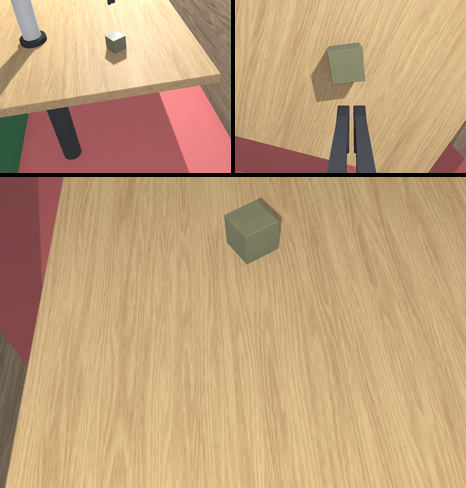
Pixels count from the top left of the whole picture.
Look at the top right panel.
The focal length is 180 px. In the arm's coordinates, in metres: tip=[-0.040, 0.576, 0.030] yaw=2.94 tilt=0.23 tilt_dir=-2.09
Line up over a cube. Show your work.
Cube: pixel (346, 63)
Spot straight below the gripper: (345, 69)
Error right in the image ≈ 0.001 m
Error up in the image ≈ 0.008 m
Image right, in the arm's axes = (cos(yaw), sin(yaw)) = (cos(2.94), sin(2.94)) = (-0.980, 0.200)
Image up, in the arm's axes = (-sin(yaw), cos(yaw)) = (-0.200, -0.980)
Move = error right × image right + error up × image up = 0.001 × (-0.980, 0.200) + 0.008 × (-0.200, -0.980) = (-0.003, -0.008) m
Goal = tip + move = (-0.040, 0.576) + (-0.003, -0.008) = (-0.043, 0.568) m
Distance to move = √((-0.003)² + (-0.008)²) = 0.009 m
Lined up before moving (within 0.02 m)? 0.009 < 0.02, so yes
